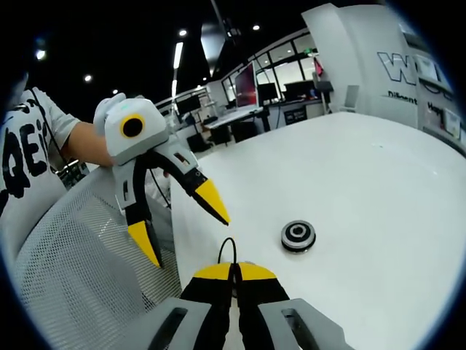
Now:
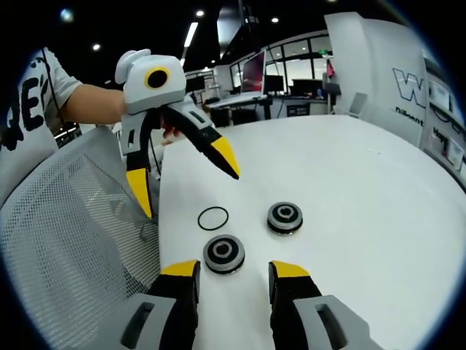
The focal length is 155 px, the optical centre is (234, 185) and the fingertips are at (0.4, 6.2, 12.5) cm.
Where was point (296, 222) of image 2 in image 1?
[310, 239]
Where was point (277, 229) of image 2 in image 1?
[291, 249]
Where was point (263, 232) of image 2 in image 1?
[279, 253]
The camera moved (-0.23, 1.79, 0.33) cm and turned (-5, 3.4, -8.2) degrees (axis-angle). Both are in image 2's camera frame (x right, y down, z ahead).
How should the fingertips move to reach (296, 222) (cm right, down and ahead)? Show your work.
Match in image 1: (310, 239)
Lens distortion: too large to triangulate
Estimated depth ≈ 15.9 cm
Right of the camera ≈ 6.9 cm
Down from the camera ≈ 4.0 cm
Offset = (right, down, depth) − fingertips = (6.9, 4.0, 15.9) − (0.4, 6.2, 12.5) = (6.5, -2.2, 3.4) cm
If I closed now, would that point be between the fingertips? no
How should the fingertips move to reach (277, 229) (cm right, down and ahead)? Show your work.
Match in image 1: (291, 249)
Lens distortion: too large to triangulate
Estimated depth ≈ 16.5 cm
Right of the camera ≈ 4.8 cm
Down from the camera ≈ 4.9 cm
Offset = (right, down, depth) − fingertips = (4.8, 4.9, 16.5) − (0.4, 6.2, 12.5) = (4.4, -1.3, 4.0) cm
If I closed now, would that point be between the fingertips? no
